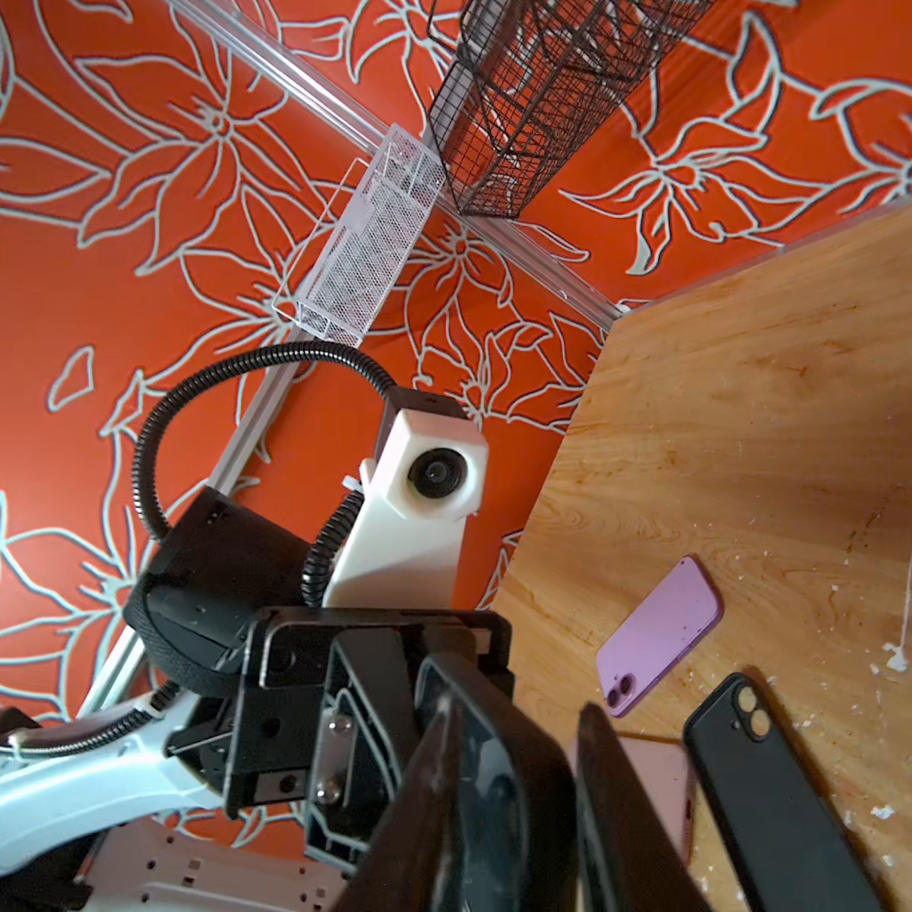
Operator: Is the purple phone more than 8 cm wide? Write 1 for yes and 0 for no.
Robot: 0
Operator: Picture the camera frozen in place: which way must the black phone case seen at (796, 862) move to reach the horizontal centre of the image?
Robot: left
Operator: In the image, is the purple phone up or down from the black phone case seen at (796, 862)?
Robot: up
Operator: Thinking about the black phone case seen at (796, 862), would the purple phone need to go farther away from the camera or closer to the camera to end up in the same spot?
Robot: closer
